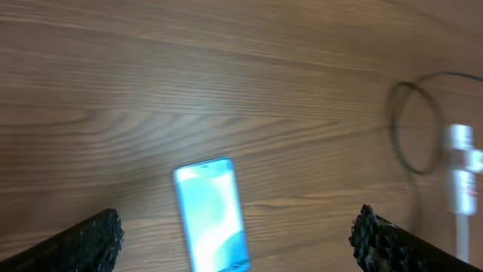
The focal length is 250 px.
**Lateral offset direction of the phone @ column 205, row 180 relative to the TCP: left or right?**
left

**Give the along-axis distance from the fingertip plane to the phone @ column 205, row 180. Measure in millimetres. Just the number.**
181

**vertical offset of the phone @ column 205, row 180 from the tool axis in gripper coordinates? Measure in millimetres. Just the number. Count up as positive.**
-114

